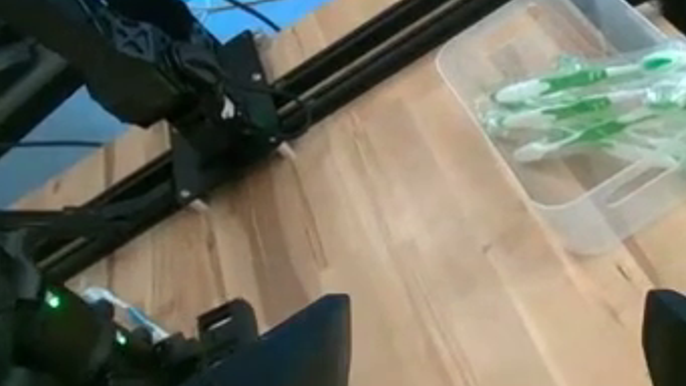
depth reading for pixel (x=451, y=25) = 63.9 centimeters.
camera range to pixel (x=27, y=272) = 37.5 centimeters.
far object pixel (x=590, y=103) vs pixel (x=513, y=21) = Pixel (x=513, y=21).
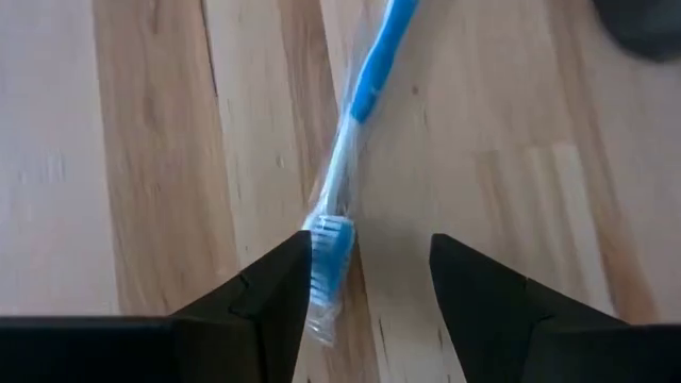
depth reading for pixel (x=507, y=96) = 13.7 centimeters.
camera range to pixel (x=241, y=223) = 12.9 centimeters.
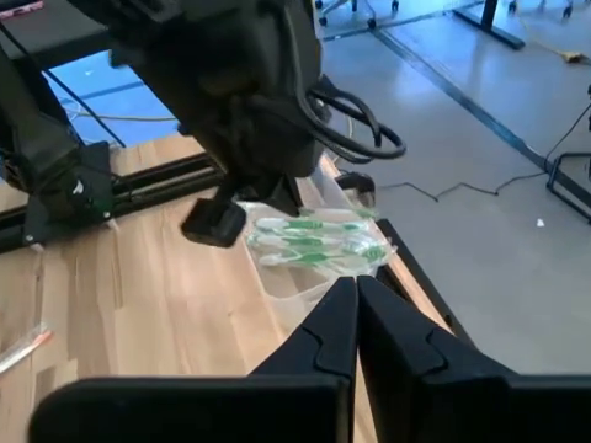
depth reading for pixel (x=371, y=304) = 8.4 centimeters.
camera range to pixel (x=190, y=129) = 30.9 centimeters.
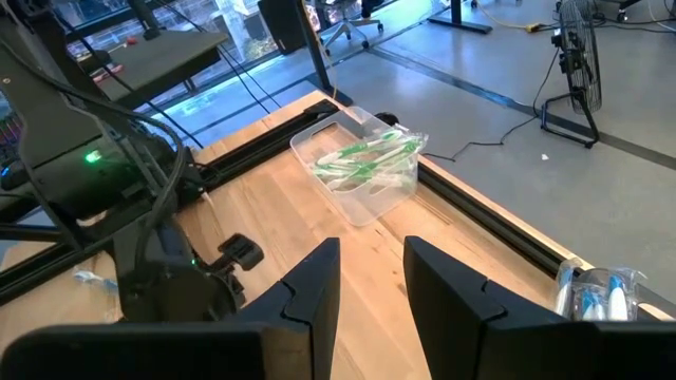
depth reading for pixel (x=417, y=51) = 293.3 centimeters.
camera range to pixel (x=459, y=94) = 226.7 centimeters.
